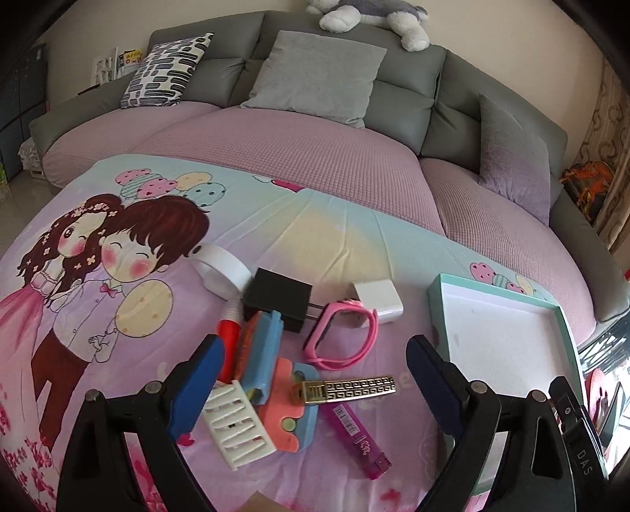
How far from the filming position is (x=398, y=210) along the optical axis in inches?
15.77

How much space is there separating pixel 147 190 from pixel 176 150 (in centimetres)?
19.0

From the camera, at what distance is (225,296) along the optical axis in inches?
8.13

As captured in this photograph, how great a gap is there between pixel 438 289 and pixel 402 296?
0.135 feet

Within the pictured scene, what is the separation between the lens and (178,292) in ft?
0.664

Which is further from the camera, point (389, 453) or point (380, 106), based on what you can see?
point (380, 106)

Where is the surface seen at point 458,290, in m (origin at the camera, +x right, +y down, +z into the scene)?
(0.172, 0.022, 0.250)

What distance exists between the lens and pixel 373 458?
135mm

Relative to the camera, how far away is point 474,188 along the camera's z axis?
0.568 m

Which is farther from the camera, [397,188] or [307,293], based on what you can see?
[397,188]

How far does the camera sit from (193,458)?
4.65 inches

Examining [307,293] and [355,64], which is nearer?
[307,293]

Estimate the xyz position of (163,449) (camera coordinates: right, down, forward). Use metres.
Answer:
(-0.041, 0.048, 0.043)

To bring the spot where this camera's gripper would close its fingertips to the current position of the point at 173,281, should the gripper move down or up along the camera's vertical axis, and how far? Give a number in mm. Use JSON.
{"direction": "up", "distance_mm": 25}

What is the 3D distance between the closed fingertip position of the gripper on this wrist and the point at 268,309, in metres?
0.065

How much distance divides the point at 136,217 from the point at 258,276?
0.199 meters

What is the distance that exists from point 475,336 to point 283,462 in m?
0.236

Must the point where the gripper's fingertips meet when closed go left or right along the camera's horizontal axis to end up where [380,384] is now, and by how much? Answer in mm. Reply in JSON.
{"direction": "right", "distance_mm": 51}

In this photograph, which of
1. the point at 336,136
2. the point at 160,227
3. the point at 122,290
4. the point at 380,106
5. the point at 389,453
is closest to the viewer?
the point at 389,453

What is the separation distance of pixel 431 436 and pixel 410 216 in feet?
1.154

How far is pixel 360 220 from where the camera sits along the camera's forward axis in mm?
322

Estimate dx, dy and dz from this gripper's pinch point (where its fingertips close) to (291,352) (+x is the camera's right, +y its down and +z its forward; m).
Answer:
(-0.018, 0.033, 0.062)

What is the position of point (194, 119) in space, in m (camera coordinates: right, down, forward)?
(-0.343, -0.435, 0.534)

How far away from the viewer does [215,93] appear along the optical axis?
0.745 meters

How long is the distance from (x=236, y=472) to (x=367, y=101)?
893 mm

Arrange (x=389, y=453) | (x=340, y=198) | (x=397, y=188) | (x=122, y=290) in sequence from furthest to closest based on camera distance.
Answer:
(x=397, y=188) → (x=340, y=198) → (x=122, y=290) → (x=389, y=453)

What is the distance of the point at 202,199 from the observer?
288 millimetres
